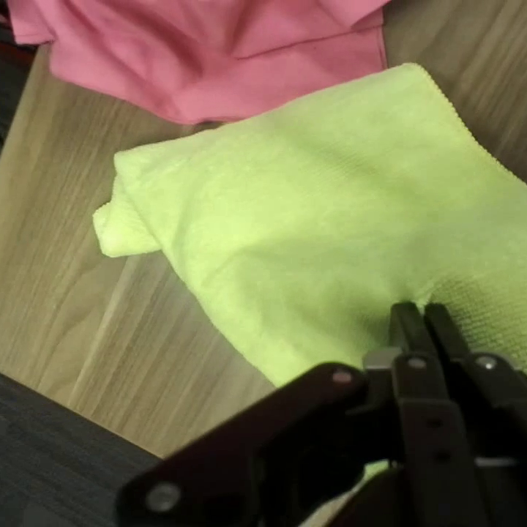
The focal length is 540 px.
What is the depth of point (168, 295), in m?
0.341
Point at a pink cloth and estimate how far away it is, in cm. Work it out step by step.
Pixel: (206, 59)
Opposite edges: (50, 61), (384, 61)
Apparent size = 384 - 50 = 334 px
Real size ≈ 17.9 cm
Depth = focal length × real size / apparent size = 540 × 17.9 / 334 = 28.9 cm
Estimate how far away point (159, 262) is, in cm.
33.8
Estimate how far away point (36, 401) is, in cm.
118.9
